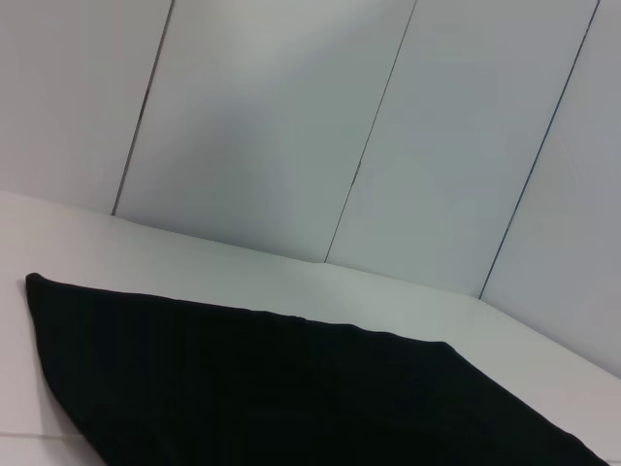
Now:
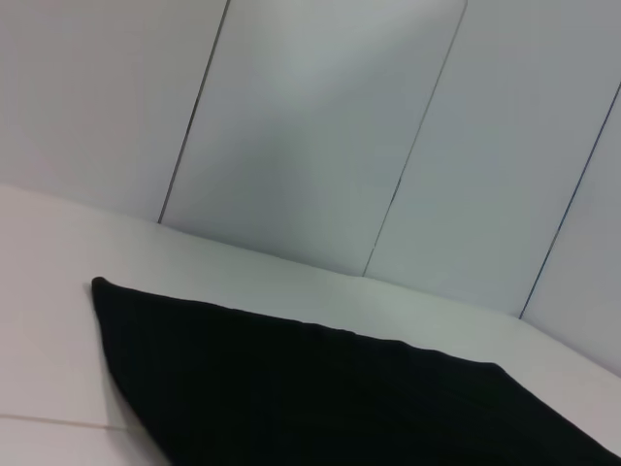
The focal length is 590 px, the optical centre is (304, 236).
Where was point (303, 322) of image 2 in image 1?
[253, 310]
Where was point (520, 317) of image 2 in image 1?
[479, 298]
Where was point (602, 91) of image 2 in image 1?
[555, 73]
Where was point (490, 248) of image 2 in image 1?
[448, 230]
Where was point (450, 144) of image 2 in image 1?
[407, 128]
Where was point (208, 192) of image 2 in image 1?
[161, 181]
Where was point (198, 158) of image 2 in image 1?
[149, 147]
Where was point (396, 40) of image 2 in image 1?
[349, 23]
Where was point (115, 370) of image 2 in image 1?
[49, 372]
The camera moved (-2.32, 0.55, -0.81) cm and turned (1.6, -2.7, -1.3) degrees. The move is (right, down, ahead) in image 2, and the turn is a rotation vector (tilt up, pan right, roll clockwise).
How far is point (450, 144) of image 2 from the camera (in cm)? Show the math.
Match in image 1: (407, 128)
Lens distortion: small
Without the rotation = (407, 128) rotated by (-1.6, 2.7, 1.3) degrees = (438, 147)
Shift in x = 438 - 450 = -12 px
Pixels from centre = 438 - 304 = 134 px
Depth = (focal length * move right - pixels from centre * move ahead) / shift = (590 * (-2.32) - 134 * (-0.81)) / (-12) = (-1368.8 - (-108.54)) / (-12) = -1260.26 / (-12) = 105.0 cm
